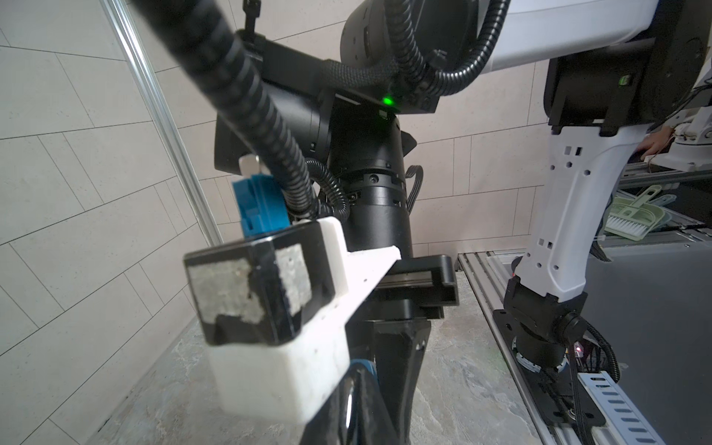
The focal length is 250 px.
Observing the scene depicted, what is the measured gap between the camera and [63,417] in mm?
425

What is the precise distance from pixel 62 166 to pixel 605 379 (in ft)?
3.164

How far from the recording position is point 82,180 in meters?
0.480

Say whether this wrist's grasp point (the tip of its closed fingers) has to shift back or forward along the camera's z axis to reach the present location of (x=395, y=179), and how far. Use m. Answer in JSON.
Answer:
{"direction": "forward", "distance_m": 0.058}

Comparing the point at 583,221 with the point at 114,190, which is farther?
the point at 114,190

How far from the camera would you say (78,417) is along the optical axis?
1.457 feet

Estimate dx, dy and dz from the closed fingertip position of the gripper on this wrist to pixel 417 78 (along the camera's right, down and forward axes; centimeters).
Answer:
(3.7, -12.3, 2.7)

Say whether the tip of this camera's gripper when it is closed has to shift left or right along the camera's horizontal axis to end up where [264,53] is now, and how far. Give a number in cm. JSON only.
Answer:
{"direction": "left", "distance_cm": 3.6}

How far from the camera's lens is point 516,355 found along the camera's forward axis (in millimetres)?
407

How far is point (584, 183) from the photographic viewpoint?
0.872ft

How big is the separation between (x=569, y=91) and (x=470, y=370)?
386mm

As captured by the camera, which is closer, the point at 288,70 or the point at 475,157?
the point at 288,70

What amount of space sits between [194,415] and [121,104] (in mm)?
630

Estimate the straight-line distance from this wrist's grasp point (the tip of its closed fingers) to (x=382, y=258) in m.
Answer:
0.051

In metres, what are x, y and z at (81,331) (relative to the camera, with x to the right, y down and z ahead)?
(-0.488, 0.164, 0.461)

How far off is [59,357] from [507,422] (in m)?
0.729

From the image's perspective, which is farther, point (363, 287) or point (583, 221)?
point (583, 221)

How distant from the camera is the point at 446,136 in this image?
576 mm

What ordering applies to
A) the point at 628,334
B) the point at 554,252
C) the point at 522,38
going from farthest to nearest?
the point at 628,334 → the point at 554,252 → the point at 522,38

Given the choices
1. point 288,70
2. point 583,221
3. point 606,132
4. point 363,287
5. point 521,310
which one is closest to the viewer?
point 363,287

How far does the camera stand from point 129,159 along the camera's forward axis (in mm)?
568

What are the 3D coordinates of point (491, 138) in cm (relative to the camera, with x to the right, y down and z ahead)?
(33.8, -20.8, 56.6)

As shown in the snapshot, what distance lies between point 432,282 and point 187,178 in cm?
76.7

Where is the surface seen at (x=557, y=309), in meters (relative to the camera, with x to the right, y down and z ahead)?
(0.279, 0.089, 0.323)

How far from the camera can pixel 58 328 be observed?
1.414 ft

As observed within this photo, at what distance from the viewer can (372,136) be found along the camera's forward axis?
0.497ft

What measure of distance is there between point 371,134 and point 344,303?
0.111 metres
